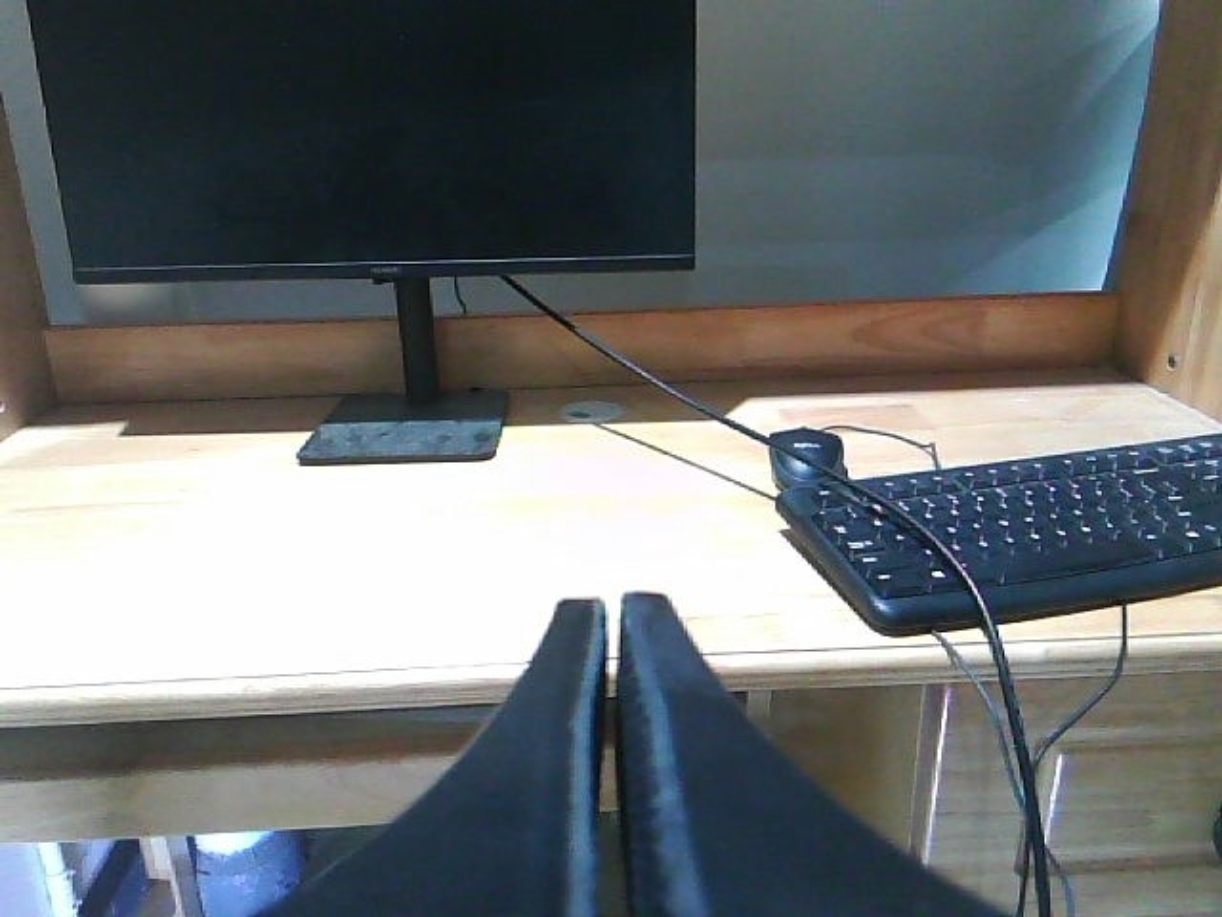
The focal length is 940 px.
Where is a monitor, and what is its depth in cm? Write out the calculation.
Pixel: (365, 134)
Endpoints: (65, 232), (694, 232)
Span in the image = 694 - 65 = 629 px
Actual span ≈ 52.5 cm
Distance from the camera = focal length * actual span / span in the image = 940 * 52.5 / 629 = 78.5 cm
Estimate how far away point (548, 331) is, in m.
1.028
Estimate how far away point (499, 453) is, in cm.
85.5
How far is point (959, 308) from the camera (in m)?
1.051
